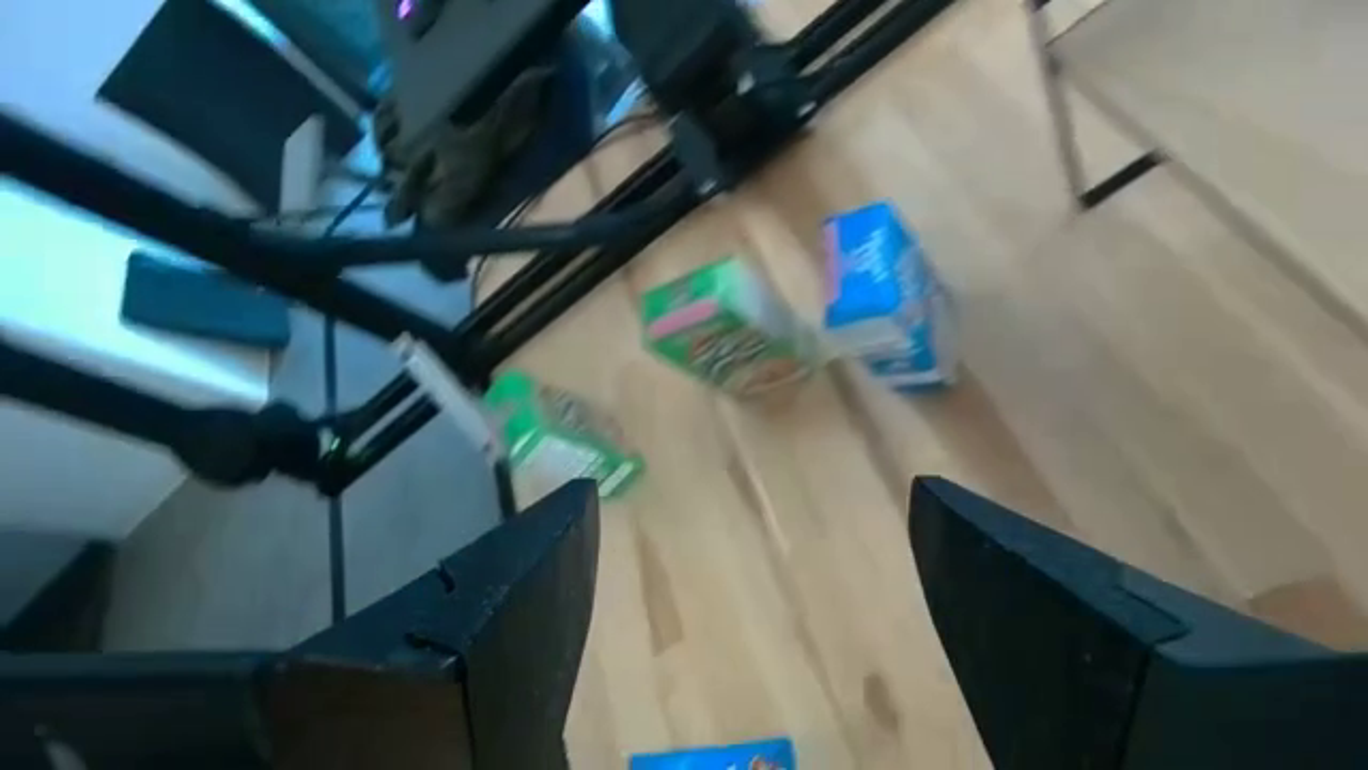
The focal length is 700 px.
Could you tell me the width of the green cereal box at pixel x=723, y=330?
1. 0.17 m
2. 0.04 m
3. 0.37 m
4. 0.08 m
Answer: 4
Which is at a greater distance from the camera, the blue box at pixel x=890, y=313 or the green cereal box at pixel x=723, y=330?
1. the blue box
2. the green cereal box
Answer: 2
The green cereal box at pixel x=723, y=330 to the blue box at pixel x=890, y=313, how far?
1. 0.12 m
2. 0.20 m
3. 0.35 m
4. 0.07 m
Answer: 1
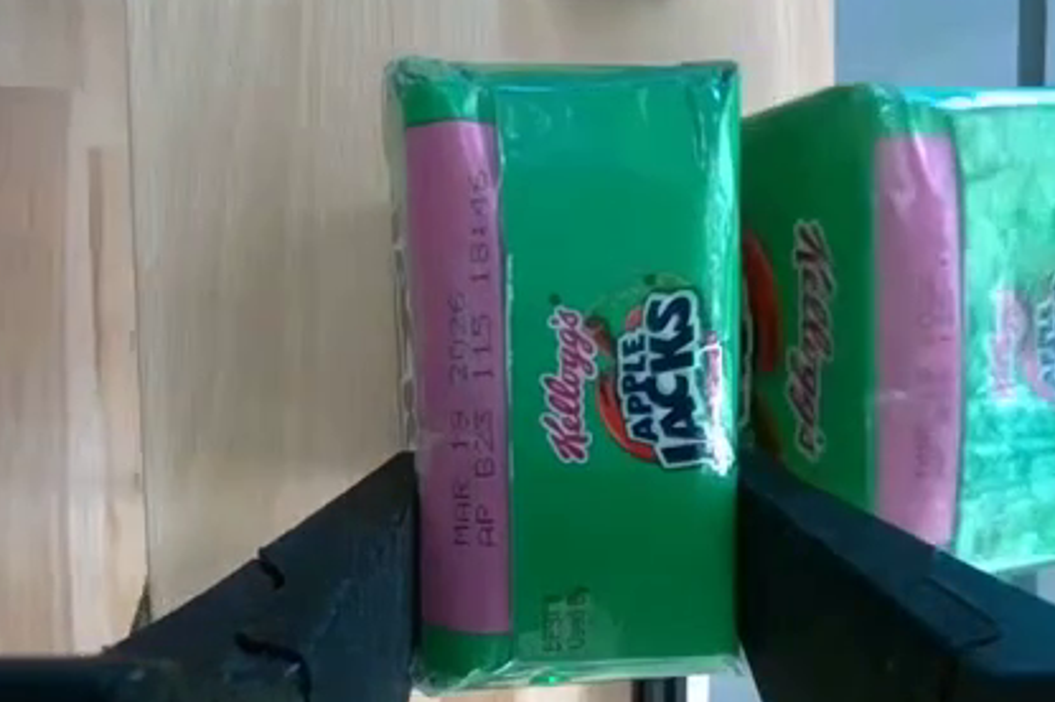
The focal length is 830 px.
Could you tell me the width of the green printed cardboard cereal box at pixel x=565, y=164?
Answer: 0.04 m
